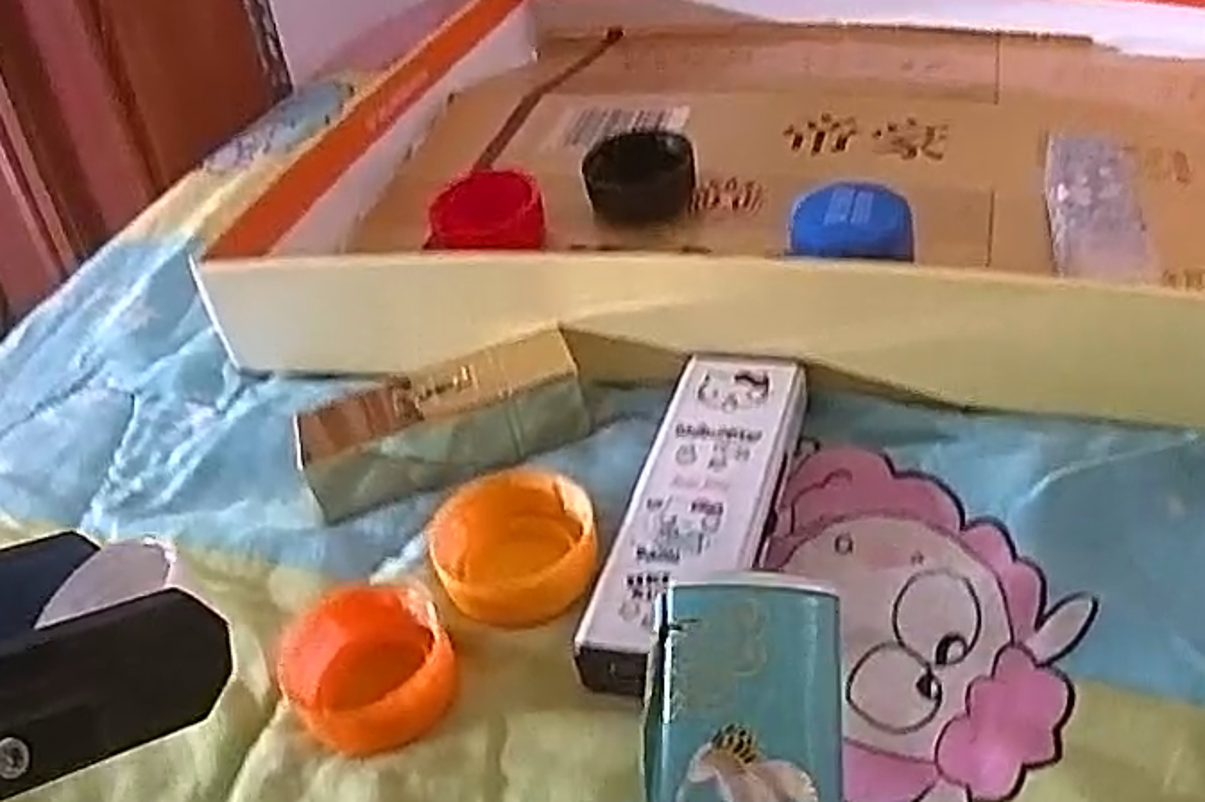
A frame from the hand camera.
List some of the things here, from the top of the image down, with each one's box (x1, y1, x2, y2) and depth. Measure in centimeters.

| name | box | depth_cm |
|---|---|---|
| black bottle cap | [582, 129, 697, 227] | 28.0 |
| clear plastic object | [1044, 132, 1160, 285] | 23.1 |
| red bottle cap | [426, 168, 546, 251] | 28.0 |
| blue bottle cap | [788, 183, 915, 261] | 25.1 |
| green small box | [295, 329, 593, 523] | 21.4 |
| white small box | [575, 356, 806, 700] | 19.6 |
| orange plastic ring | [428, 467, 598, 628] | 20.2 |
| orange plastic ring | [274, 584, 458, 757] | 18.7 |

